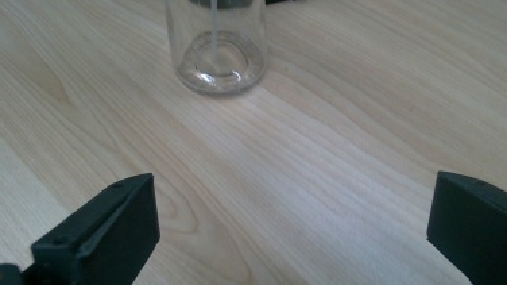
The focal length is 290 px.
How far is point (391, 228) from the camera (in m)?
0.157
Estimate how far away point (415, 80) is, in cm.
21.2
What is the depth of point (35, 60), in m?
0.196
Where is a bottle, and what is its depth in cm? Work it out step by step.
Pixel: (216, 27)
Edge pixels: (170, 47), (266, 47)
Size in the image = 266 − 170 = 96 px
Physical size ≈ 6.0 cm
Distance from the camera = focal length × physical size ÷ size in the image = 290 × 6.0 ÷ 96 = 18.1 cm
